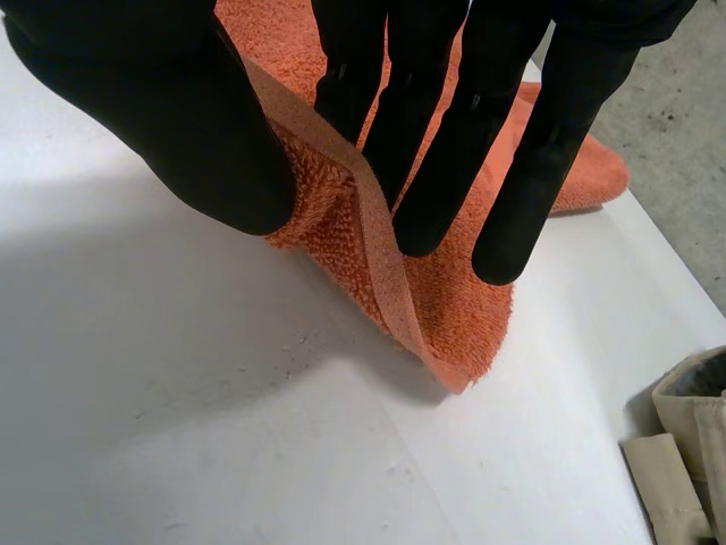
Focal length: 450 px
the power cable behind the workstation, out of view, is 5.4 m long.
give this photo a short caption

black robot hand gripping orange fabric

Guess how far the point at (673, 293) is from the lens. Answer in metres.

0.424

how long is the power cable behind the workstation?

5.4 m

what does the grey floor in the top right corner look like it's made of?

it looks like concrete.

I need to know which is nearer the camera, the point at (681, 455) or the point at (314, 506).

point at (314, 506)

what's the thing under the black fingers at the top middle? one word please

towel

